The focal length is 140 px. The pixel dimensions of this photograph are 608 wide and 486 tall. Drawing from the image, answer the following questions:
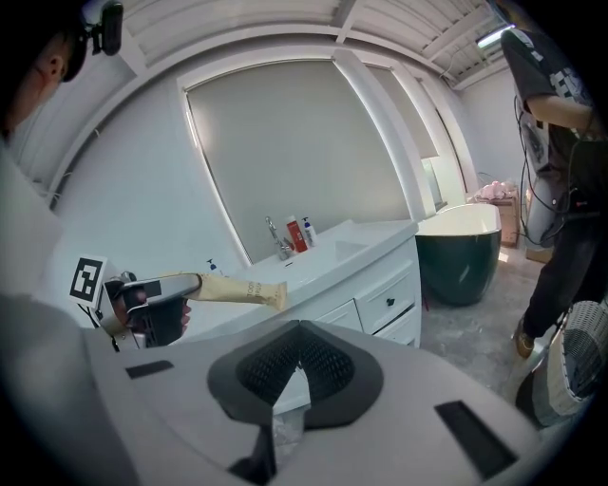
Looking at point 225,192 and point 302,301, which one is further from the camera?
point 225,192

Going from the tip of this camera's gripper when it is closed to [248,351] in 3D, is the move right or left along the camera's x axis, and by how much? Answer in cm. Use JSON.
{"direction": "left", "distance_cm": 2.3}

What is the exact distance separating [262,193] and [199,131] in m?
0.726

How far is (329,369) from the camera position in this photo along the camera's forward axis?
0.227 feet

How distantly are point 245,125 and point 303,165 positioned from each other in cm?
54.7

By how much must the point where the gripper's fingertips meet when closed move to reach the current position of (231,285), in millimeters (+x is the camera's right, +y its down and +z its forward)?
(-98, 6, 85)

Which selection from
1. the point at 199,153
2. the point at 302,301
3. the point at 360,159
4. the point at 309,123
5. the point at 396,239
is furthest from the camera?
the point at 360,159

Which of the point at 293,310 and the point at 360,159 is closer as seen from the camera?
the point at 293,310

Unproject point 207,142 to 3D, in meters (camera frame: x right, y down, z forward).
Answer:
(-0.704, -0.745, 0.799)

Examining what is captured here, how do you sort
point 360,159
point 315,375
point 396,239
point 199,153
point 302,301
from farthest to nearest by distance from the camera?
1. point 360,159
2. point 199,153
3. point 396,239
4. point 302,301
5. point 315,375

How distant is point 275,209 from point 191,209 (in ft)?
1.766

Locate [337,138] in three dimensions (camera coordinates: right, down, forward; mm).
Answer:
(278, -888, 1016)

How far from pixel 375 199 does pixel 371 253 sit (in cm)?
90.6

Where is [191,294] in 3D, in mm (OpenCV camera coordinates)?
(-155, 69, 162)

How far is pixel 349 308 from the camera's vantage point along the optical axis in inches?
18.28

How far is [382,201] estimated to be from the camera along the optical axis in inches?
45.93

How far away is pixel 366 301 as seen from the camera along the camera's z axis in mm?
473

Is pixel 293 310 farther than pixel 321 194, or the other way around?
pixel 321 194

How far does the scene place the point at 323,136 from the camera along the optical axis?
98.8 cm

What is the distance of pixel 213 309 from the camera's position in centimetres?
48.0

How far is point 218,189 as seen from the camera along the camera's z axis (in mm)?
862

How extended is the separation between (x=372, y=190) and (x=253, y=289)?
1269 millimetres

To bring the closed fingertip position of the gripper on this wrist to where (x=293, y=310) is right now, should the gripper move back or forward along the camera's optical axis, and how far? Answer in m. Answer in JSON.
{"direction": "forward", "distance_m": 0.308}

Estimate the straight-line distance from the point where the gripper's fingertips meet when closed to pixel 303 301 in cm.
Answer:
33.3

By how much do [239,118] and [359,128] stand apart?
3.361 ft

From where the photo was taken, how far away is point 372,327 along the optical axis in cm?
50.3

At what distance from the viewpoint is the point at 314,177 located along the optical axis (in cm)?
100.7
